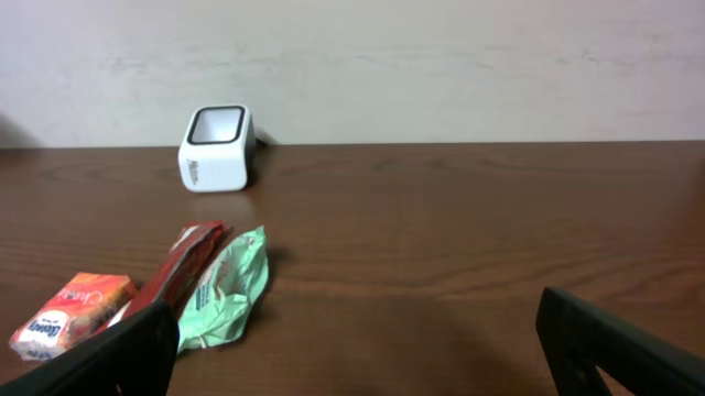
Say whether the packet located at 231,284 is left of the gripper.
yes
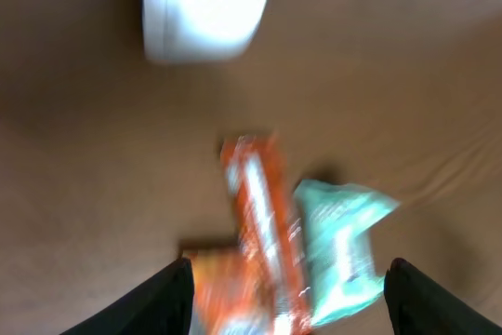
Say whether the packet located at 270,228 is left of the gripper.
yes
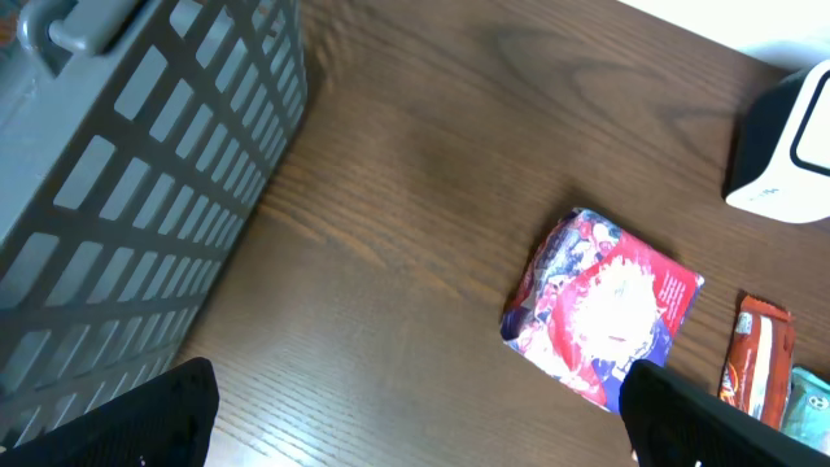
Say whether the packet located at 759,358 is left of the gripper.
no
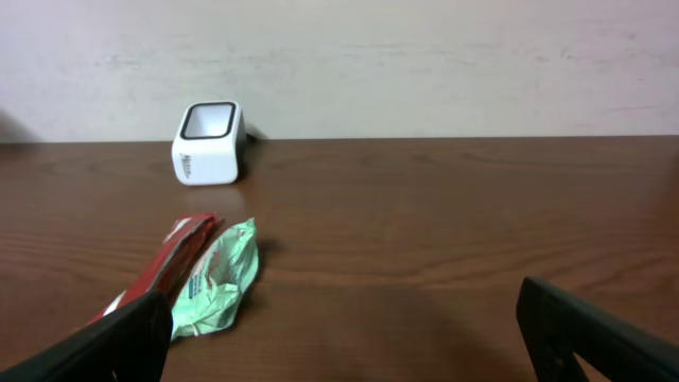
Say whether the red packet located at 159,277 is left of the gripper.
yes
